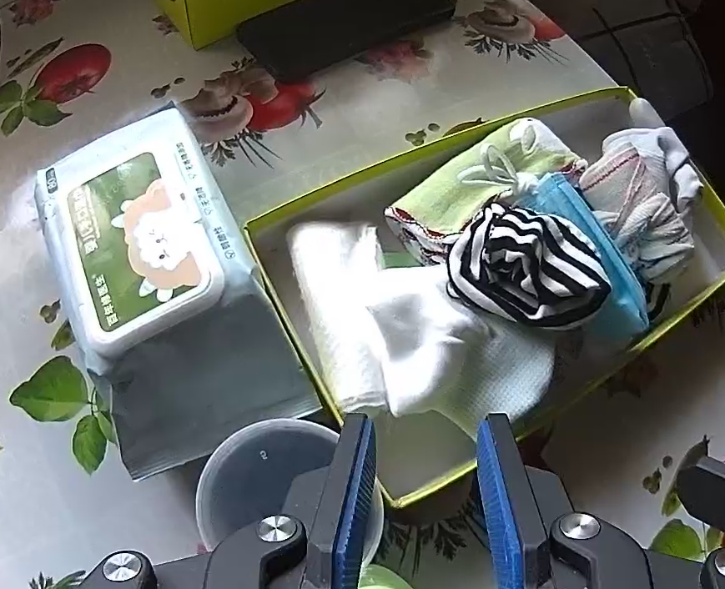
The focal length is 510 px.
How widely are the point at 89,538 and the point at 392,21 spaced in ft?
1.28

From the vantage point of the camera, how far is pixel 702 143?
2.636 ft

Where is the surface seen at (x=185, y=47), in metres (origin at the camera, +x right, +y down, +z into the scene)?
(-0.138, -0.186, 0.342)

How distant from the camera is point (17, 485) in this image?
219 millimetres

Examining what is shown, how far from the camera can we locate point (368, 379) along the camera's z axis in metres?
0.22

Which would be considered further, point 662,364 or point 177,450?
point 662,364

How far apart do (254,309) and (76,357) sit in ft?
0.40

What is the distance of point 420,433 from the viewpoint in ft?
0.79

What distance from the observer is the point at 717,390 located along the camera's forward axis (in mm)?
264

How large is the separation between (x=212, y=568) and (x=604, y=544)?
0.208 ft

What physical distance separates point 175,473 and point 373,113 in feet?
0.81

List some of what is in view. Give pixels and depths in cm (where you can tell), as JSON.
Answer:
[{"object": "black phone", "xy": [340, 18], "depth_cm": 34.8}, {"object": "green cloth", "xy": [483, 174], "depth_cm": 26.2}, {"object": "clear round tub", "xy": [250, 481]}, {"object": "white cloth", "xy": [415, 332], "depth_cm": 21.4}]

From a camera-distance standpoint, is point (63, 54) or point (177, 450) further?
point (63, 54)

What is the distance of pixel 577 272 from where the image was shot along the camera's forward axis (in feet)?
0.67

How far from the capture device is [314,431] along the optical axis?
18.7 cm

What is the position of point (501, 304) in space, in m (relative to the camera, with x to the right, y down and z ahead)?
(0.057, 0.004, 0.207)

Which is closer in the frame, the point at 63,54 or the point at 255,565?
the point at 255,565

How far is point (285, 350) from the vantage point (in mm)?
218
